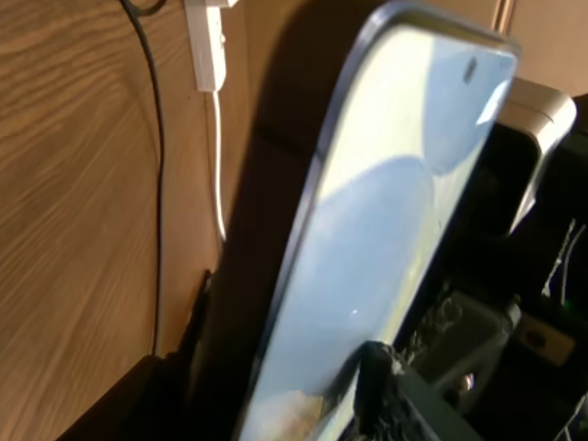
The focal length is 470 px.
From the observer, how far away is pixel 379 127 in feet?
0.21

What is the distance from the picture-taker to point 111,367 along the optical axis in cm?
35.6

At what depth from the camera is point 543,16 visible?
2.651ft

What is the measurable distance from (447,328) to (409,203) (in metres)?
0.07

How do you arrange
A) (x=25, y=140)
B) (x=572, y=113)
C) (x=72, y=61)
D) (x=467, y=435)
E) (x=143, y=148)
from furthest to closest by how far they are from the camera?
(x=143, y=148)
(x=72, y=61)
(x=25, y=140)
(x=572, y=113)
(x=467, y=435)

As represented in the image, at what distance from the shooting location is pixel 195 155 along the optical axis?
0.56 metres

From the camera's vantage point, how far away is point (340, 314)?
0.08 metres

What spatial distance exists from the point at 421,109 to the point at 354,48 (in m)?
0.02

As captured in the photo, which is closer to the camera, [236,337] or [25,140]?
[236,337]

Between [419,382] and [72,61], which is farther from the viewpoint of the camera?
[72,61]

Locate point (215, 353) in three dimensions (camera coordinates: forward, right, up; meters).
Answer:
(0.070, -0.012, -0.020)

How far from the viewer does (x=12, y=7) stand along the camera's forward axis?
0.22 metres

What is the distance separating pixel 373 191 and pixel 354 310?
2.7 cm

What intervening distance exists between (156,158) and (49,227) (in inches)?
7.02

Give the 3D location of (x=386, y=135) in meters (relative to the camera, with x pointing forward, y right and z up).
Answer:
(0.068, 0.013, 0.012)

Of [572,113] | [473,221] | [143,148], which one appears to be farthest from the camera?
[143,148]

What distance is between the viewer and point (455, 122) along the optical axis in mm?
89

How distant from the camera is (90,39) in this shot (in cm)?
29.6

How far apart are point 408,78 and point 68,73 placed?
10.48 inches

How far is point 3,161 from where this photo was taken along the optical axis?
0.22m

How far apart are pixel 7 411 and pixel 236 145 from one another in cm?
61.0

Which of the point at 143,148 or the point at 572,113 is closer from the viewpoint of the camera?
the point at 572,113

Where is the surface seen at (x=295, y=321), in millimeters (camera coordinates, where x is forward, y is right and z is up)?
(71, 0, -15)
